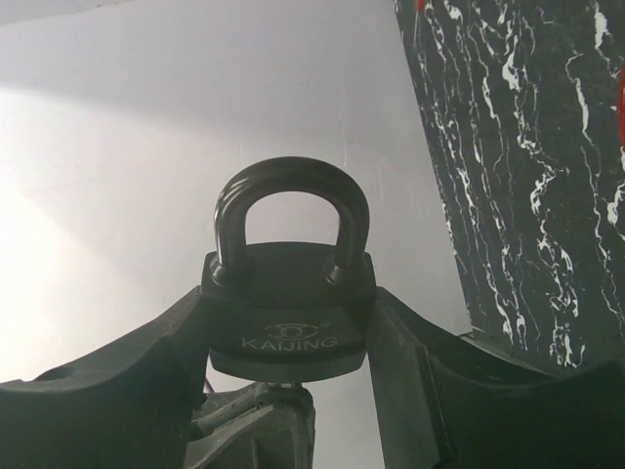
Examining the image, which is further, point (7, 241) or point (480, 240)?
point (7, 241)

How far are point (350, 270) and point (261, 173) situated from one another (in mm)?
41

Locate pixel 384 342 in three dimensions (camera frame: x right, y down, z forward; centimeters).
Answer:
(1.9, 2.9, 11.4)

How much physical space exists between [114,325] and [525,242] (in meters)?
0.675

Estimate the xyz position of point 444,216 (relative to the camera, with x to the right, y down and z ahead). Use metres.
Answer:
(0.231, -0.032, 0.748)

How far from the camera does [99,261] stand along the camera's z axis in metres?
0.741

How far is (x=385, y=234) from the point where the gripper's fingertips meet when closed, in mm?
664

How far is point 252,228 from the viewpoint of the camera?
0.776 meters

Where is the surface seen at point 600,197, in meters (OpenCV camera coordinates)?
(0.272, -0.035, 0.408)

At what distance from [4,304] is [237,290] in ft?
2.631

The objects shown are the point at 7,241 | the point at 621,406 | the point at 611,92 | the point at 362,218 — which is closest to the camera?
the point at 621,406

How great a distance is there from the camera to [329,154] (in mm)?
785

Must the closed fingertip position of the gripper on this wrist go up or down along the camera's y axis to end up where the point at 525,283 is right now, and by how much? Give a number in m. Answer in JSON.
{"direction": "down", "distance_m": 0.044}

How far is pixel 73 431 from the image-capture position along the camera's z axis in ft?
0.169

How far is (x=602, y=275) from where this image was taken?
1.409 ft

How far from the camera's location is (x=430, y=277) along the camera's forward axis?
807mm

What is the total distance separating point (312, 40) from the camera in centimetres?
78.0

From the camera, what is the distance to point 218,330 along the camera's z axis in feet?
0.427

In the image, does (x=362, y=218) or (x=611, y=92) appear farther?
(x=611, y=92)

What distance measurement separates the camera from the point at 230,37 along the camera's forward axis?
2.503ft

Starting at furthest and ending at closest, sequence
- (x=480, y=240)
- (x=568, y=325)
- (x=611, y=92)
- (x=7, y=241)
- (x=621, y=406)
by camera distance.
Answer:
(x=7, y=241)
(x=480, y=240)
(x=568, y=325)
(x=611, y=92)
(x=621, y=406)

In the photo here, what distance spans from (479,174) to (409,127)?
0.772ft

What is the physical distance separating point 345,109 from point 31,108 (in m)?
0.560

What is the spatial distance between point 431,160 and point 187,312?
692mm

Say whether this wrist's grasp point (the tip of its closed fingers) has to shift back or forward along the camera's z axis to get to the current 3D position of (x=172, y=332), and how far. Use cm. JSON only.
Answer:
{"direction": "back", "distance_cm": 5.2}

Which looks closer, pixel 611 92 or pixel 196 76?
pixel 611 92

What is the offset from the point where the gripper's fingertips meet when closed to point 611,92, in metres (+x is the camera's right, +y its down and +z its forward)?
(0.264, -0.142, 0.221)
